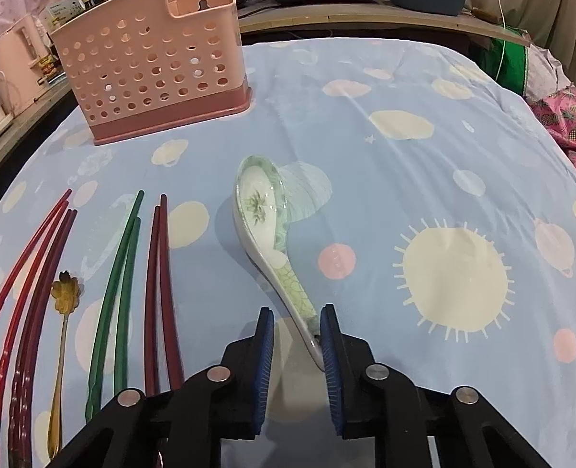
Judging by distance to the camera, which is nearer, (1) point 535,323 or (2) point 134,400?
(2) point 134,400

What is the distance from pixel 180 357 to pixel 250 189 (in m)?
0.094

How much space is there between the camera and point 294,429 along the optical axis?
100mm

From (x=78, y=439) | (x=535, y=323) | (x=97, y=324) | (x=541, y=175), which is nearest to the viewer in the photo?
(x=78, y=439)

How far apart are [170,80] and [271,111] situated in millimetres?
99

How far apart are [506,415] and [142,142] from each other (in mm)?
334

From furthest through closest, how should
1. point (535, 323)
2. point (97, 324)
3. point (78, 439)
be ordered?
point (97, 324) → point (535, 323) → point (78, 439)

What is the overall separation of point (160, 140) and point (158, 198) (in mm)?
85

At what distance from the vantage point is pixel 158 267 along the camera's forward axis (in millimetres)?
158

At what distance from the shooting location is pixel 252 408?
2.59 inches

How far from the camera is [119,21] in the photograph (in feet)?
0.570

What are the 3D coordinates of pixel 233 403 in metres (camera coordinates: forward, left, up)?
(0.067, 0.015, -0.044)

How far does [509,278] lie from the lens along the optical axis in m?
0.123

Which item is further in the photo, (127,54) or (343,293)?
(127,54)

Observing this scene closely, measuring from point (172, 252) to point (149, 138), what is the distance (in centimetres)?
15.6

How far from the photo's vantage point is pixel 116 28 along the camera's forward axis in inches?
7.03

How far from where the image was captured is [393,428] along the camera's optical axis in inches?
2.07

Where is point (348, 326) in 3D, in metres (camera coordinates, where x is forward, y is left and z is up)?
(0.124, -0.027, -0.040)

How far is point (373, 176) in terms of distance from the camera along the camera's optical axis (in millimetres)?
179

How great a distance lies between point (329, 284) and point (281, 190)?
2.64 inches

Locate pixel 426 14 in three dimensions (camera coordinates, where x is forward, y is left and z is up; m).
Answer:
(0.496, -0.315, 0.518)

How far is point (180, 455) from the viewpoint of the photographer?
4.6 cm

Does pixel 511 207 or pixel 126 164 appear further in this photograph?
pixel 126 164
